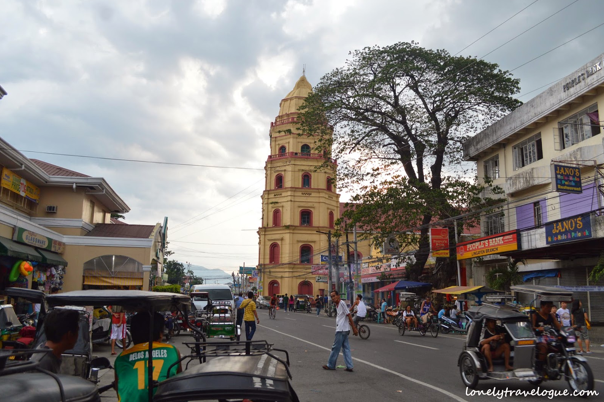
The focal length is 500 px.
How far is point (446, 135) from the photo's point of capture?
2912 cm

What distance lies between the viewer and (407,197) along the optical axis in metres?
26.8

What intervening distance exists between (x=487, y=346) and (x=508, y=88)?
23.9 metres

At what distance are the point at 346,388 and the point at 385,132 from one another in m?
22.1

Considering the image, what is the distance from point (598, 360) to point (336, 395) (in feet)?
29.1

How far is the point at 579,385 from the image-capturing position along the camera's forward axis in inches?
314

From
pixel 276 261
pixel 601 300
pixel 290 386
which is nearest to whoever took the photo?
pixel 290 386

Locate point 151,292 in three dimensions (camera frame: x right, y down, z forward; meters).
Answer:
(-1.50, 0.91, 4.99)

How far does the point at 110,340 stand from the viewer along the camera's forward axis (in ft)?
51.3

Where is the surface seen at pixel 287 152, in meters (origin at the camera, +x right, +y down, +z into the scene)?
(-1.88, -6.17, 63.41)

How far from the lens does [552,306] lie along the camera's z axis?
10.7 meters

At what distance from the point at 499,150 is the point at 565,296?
725 inches

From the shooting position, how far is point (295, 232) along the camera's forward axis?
203 feet

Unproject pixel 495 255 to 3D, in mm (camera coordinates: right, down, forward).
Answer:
(10266, 2889, 26575)

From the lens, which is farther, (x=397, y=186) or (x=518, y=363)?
(x=397, y=186)

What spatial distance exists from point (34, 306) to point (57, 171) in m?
15.8

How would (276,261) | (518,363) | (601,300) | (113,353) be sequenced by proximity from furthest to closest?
(276,261), (601,300), (113,353), (518,363)

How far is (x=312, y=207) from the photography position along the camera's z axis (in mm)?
62748

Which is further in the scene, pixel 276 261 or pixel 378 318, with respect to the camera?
pixel 276 261

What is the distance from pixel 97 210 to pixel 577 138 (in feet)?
85.0

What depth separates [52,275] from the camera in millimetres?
23509

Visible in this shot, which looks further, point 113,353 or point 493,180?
point 493,180

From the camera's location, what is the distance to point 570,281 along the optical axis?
72.9ft
